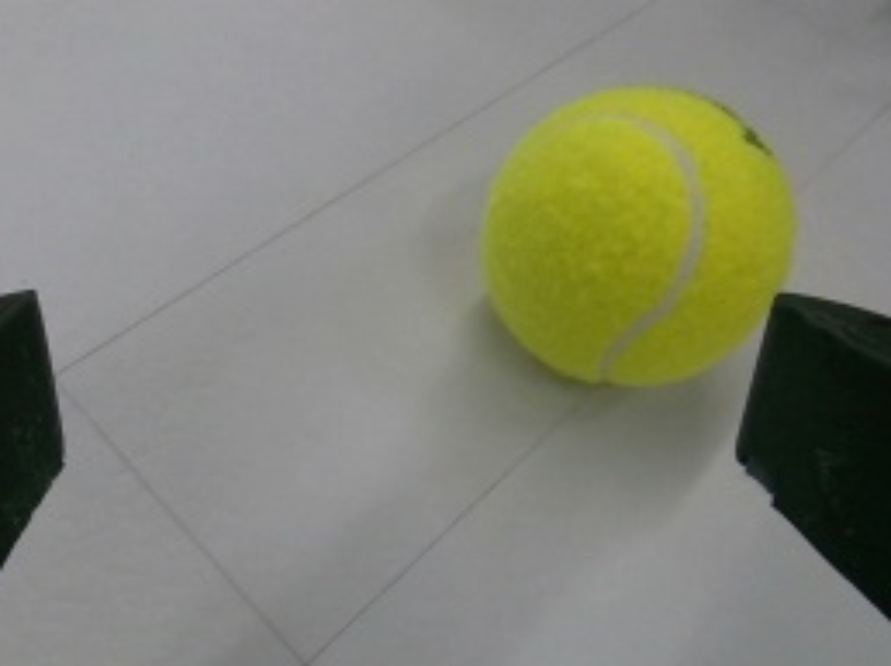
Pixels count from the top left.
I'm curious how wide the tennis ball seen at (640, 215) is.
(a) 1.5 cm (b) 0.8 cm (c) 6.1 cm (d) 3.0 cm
(c) 6.1 cm
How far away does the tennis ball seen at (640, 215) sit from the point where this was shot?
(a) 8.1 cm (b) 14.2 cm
(b) 14.2 cm
